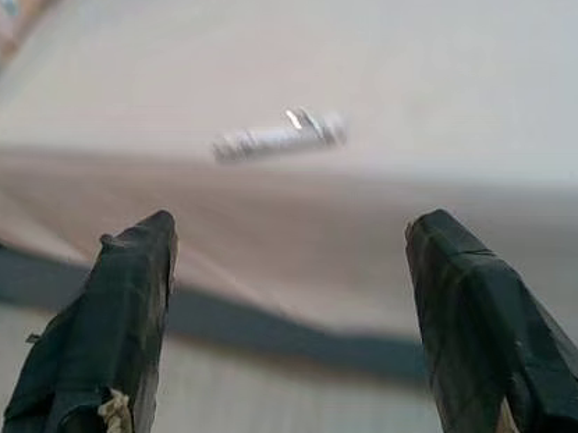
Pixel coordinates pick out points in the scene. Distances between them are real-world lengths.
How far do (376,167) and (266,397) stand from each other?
465 millimetres

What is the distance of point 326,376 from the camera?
0.92 meters

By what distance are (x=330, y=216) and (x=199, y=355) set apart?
0.45m

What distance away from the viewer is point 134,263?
0.259 feet

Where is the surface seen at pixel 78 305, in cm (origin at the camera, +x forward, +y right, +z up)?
(7.1, -2.7, -1.1)

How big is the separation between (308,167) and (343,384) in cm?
43.8

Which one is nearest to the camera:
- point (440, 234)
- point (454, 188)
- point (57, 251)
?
point (440, 234)

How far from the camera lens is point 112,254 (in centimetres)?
8.2

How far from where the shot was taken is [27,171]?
70.4 cm

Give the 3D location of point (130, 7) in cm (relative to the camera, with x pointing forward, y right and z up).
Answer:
(88.6, -26.1, 34.4)

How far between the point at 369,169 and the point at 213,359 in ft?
1.63

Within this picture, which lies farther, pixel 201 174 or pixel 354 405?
pixel 354 405

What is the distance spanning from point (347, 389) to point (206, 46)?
0.56m

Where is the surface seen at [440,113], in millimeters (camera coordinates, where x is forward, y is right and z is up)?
(638, 167, 115)

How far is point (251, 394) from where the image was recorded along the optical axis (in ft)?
2.97

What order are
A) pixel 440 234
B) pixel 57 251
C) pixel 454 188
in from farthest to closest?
1. pixel 57 251
2. pixel 454 188
3. pixel 440 234

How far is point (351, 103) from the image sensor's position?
66.3 centimetres

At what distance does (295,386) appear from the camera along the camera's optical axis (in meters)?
0.91

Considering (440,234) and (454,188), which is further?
(454,188)

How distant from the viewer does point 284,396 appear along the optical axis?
90.1 centimetres

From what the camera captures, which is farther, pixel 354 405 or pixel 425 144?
pixel 354 405

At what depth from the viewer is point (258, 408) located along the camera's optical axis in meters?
0.89

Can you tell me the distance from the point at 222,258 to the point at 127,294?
0.63m
